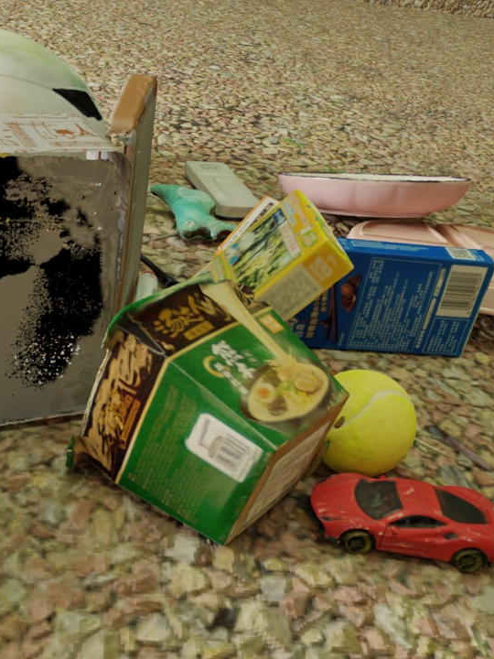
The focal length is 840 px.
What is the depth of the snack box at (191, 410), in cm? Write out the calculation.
Endpoints: (103, 343), (318, 458)
Real span ≈ 13.6 cm
Span in pixels = √((318 − 103)² + (458 − 343)²) = 244 px
Distance = focal length × real span / span in pixels = 840 × 13.6 / 244 = 46.8 cm
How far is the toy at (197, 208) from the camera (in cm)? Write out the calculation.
Endpoints: (149, 189), (234, 227)
Real span ≈ 9.1 cm
Span in pixels = √((234 − 149)² + (227 − 189)²) = 93 px
Distance = focal length × real span / span in pixels = 840 × 9.1 / 93 = 82.2 cm
